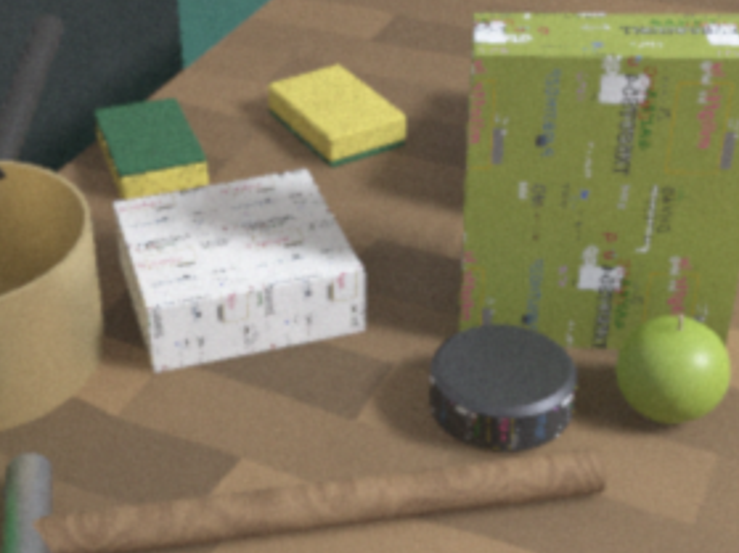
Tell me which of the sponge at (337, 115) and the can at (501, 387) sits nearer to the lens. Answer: the can
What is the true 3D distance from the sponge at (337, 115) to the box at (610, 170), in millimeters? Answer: around 325 millimeters
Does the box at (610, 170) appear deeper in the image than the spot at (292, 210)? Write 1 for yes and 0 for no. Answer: 0
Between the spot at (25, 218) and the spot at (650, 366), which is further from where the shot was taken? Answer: the spot at (25, 218)
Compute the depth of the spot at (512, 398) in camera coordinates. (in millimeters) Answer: around 763 millimeters
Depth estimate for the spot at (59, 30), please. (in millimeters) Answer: around 981 millimeters
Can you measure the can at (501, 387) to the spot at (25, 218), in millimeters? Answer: around 343 millimeters
